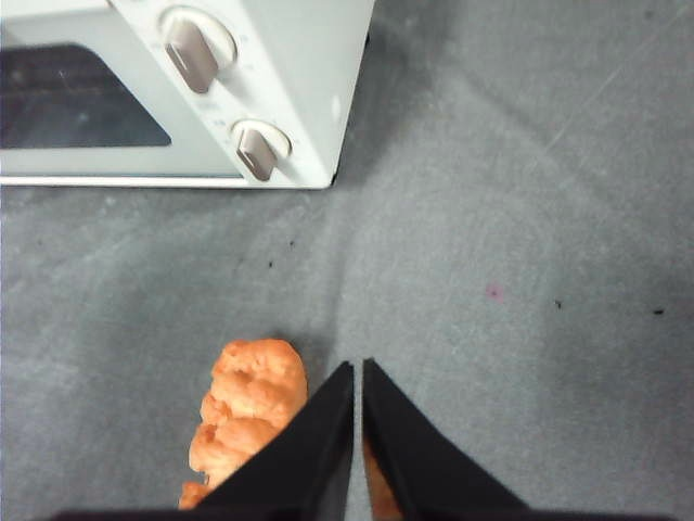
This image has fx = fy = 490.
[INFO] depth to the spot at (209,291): 356 millimeters
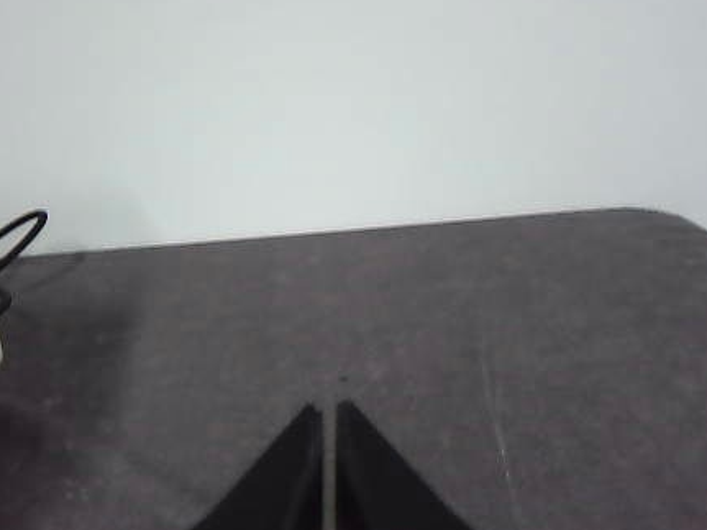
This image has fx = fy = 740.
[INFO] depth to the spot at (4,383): 489 millimeters
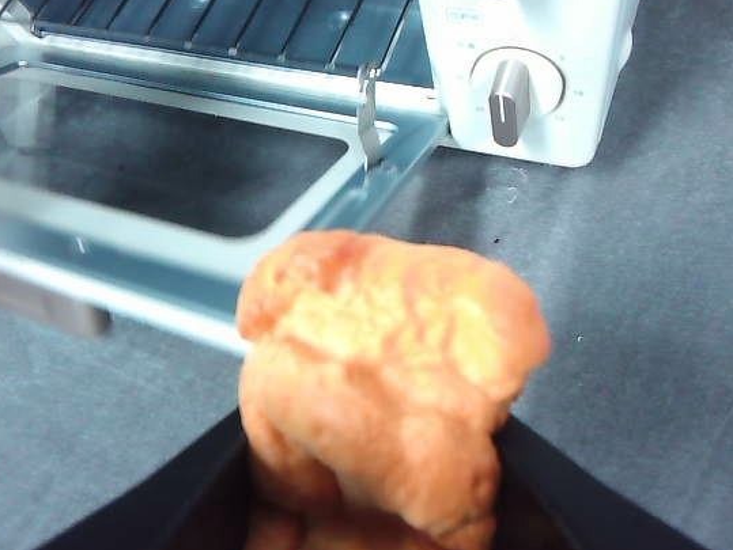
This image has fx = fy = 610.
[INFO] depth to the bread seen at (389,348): 89 millimeters
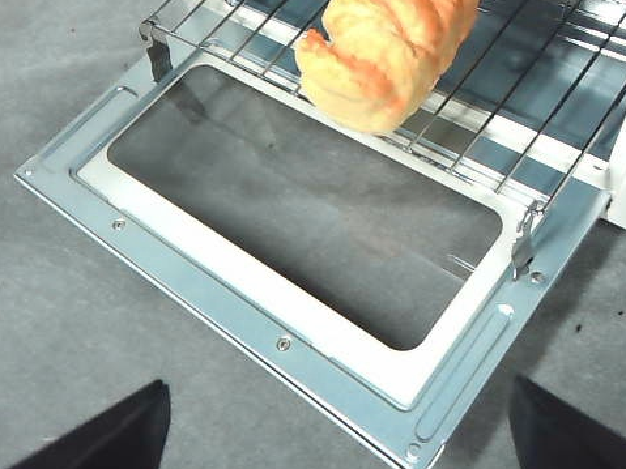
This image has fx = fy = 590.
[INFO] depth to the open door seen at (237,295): 278 millimeters
